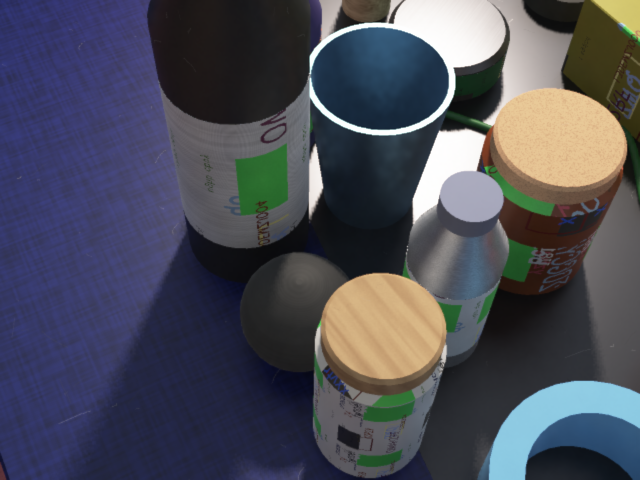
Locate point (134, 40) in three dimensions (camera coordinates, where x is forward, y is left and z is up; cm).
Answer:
(67.4, 13.6, 14.6)

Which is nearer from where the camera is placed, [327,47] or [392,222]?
[327,47]

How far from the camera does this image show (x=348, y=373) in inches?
15.75

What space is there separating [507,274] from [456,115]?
0.14m

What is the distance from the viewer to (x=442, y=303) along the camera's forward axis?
47.3 cm

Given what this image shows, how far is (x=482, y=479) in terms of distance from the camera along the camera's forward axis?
0.47m

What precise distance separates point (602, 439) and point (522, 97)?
0.19 meters

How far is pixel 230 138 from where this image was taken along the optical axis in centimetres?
44.7

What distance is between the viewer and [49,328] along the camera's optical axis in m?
0.55

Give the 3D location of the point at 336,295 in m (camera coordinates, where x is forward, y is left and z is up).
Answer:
(0.419, -0.007, -0.025)

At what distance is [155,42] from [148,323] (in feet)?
0.63

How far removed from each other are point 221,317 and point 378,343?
168 millimetres

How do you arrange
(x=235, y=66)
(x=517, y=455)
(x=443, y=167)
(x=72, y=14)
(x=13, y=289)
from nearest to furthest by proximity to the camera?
(x=235, y=66) → (x=517, y=455) → (x=13, y=289) → (x=443, y=167) → (x=72, y=14)

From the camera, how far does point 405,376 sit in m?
0.40

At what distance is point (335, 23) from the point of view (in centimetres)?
68.6

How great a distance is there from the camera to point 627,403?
47.4cm

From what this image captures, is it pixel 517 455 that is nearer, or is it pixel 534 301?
pixel 517 455
